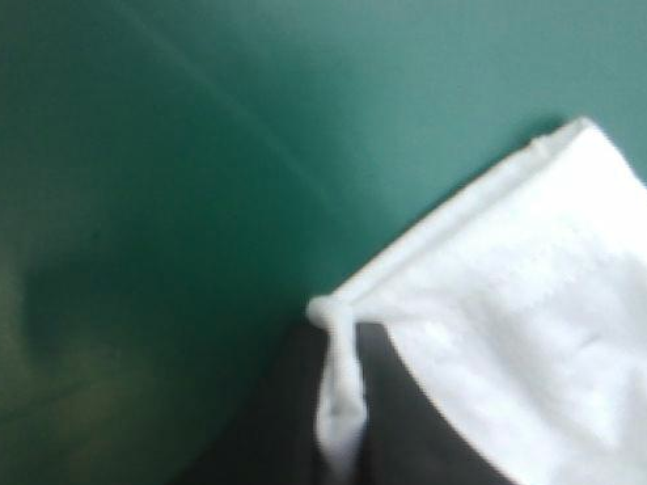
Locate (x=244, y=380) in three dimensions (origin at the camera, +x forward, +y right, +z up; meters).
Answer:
(0.129, -0.015, -0.027)

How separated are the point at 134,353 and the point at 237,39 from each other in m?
0.06

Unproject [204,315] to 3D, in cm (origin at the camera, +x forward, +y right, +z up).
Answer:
(12.5, -2.2, -1.4)

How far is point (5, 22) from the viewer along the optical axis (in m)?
0.11

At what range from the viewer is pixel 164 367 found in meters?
0.13

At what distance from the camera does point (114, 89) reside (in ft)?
0.37

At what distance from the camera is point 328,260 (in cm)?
12.3

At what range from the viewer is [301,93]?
11.5 centimetres

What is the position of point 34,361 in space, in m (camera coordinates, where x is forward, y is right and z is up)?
(0.125, -0.054, -0.022)

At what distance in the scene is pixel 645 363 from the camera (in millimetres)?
130

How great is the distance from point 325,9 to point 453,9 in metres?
0.02

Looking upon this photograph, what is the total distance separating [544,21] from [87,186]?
0.09m

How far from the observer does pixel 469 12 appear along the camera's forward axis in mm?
113

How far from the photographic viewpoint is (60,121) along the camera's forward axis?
0.375 ft

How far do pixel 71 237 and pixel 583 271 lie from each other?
9.6 centimetres

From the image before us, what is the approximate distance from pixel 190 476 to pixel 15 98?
0.247 feet

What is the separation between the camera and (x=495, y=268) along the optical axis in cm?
12.3
